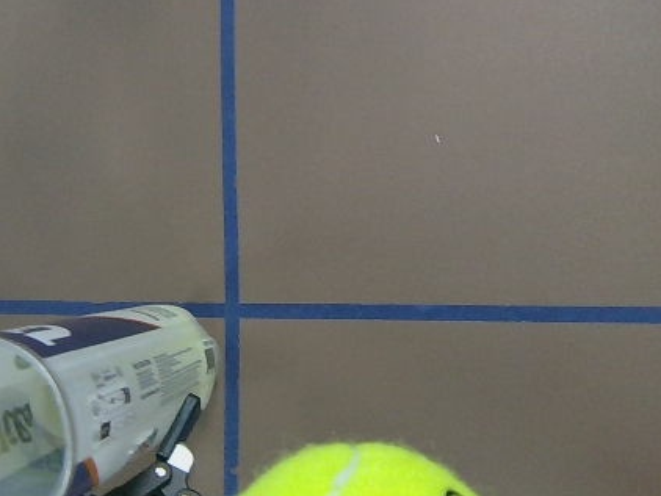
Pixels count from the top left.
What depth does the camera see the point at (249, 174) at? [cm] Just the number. 48.5
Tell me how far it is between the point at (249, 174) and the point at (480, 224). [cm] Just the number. 15.5
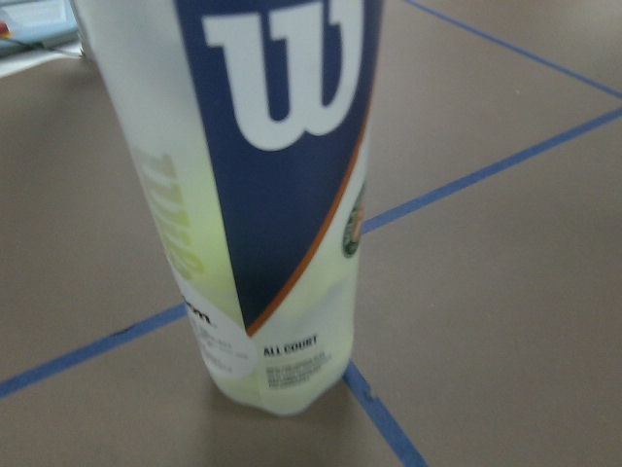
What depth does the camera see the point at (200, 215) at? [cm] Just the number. 12.7
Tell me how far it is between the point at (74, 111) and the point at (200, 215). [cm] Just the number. 38.5
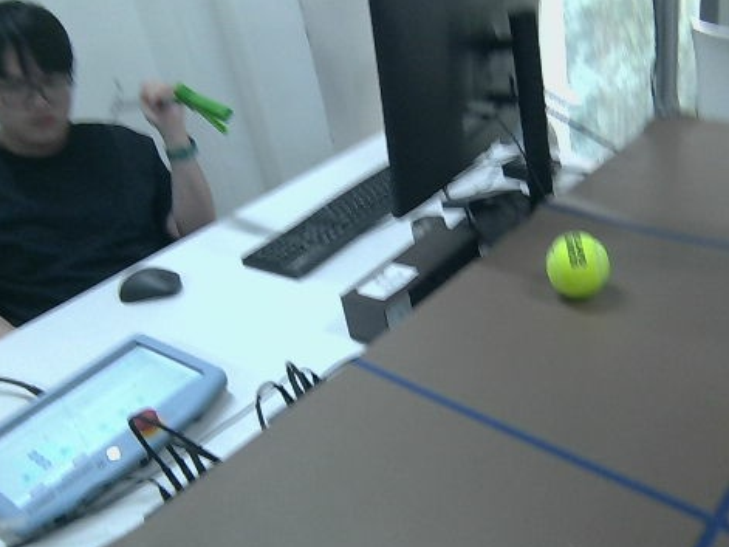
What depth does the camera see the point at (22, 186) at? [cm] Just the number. 150.3
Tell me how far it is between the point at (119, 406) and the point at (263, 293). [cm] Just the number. 31.9
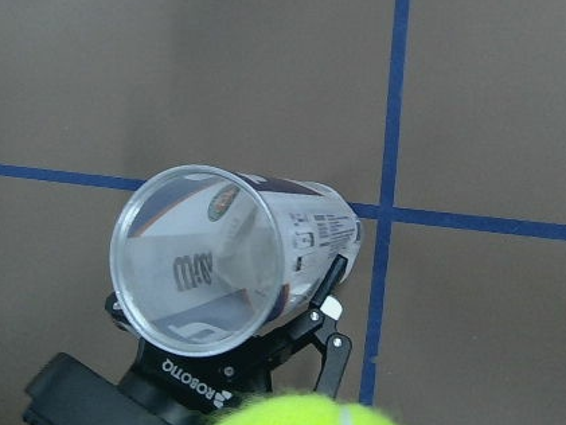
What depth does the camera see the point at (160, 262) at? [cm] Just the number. 27.3
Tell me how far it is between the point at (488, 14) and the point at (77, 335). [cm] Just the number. 40.4
